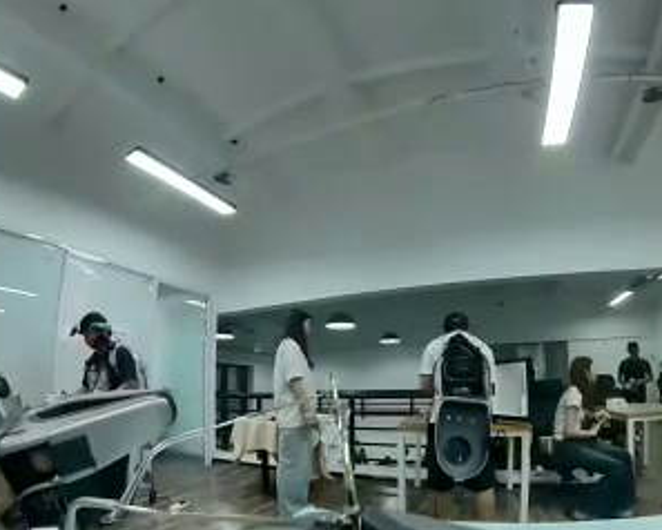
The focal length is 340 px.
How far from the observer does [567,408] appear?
6.641ft

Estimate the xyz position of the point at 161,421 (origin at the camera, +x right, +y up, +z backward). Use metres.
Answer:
(-0.112, -0.096, -0.190)

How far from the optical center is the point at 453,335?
192.7 cm

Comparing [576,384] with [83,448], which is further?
[576,384]

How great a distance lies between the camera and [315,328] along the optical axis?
5450 millimetres

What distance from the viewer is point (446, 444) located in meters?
1.637

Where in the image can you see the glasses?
(353, 479)

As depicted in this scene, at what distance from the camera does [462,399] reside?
170.0cm

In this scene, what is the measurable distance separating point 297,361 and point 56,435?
2138 millimetres

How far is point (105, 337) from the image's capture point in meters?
2.234

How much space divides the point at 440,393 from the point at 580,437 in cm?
129.2

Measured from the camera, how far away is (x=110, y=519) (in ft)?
5.340

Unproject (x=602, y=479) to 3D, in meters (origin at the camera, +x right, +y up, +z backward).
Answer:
(1.907, -1.400, -1.582)

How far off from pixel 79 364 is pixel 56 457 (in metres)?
3.805

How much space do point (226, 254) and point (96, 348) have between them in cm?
305.8

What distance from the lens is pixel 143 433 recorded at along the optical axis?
0.585ft
